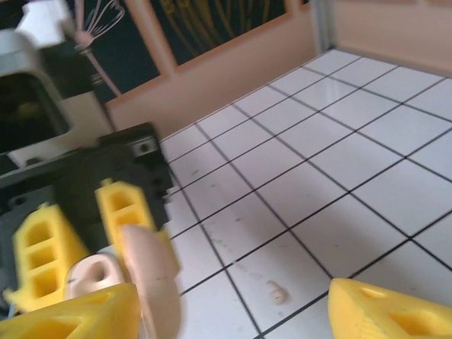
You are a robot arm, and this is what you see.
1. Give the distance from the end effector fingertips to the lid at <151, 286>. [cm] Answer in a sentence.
From the fingertips, the distance to the lid at <151, 286> comes to 2.8 centimetres.
